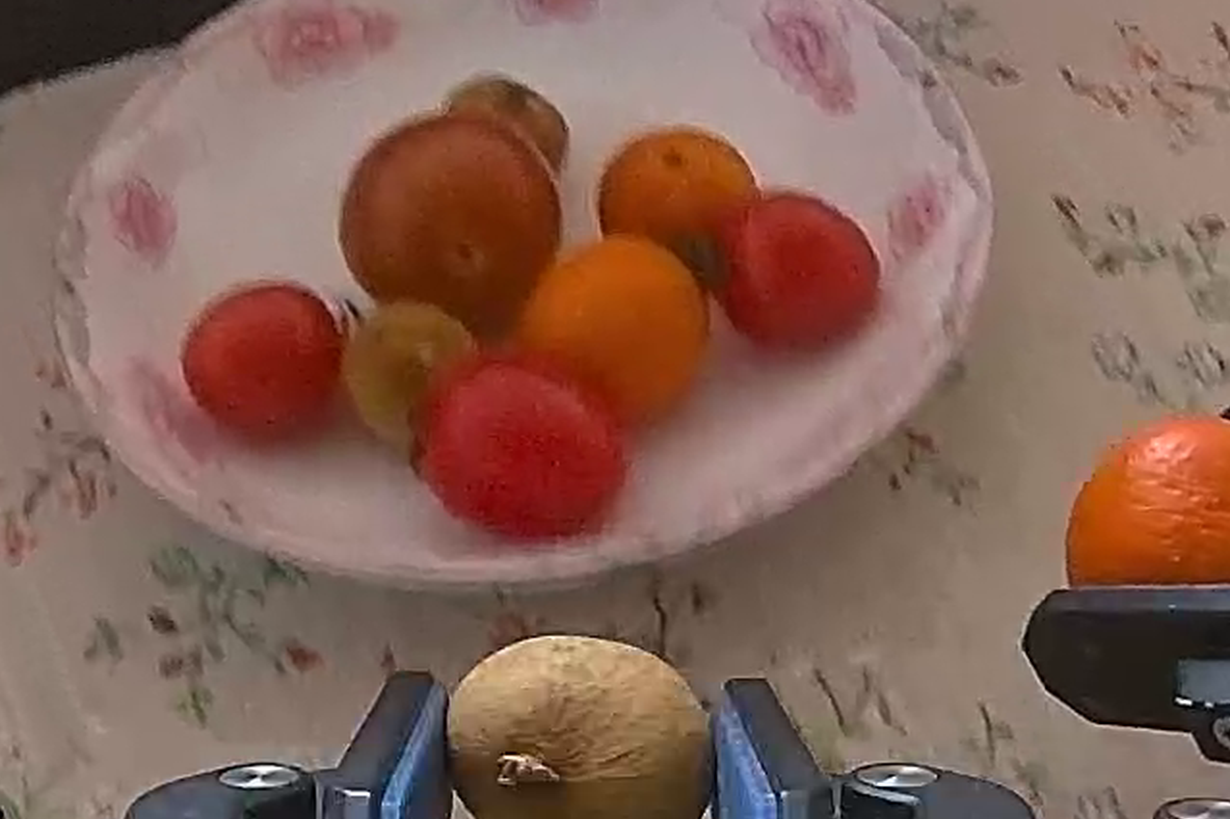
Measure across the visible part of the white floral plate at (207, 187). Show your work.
Actual span ≈ 17.6 cm
Edges: (61, 264), (988, 242)
Span in the image = √((988 − 61)² + (264 − 242)²) = 927 px
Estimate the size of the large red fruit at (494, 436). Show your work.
Actual span ≈ 3.4 cm
Edges: (427, 403), (615, 497)
Span in the image = √((615 − 427)² + (497 − 403)²) = 210 px
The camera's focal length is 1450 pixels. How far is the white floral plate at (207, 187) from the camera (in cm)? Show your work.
Depth = focal length × actual span ÷ span in the image = 1450 × 17.6 ÷ 927 = 27.5 cm
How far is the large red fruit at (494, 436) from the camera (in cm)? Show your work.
Depth = focal length × actual span ÷ span in the image = 1450 × 3.4 ÷ 210 = 23.5 cm
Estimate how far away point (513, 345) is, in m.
0.251
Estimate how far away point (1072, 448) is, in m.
0.263
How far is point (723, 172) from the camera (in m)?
0.274
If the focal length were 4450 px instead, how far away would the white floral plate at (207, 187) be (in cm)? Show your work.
Depth = focal length × actual span ÷ span in the image = 4450 × 17.6 ÷ 927 = 84.5 cm
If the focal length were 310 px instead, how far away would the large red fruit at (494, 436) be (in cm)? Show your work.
Depth = focal length × actual span ÷ span in the image = 310 × 3.4 ÷ 210 = 5.0 cm
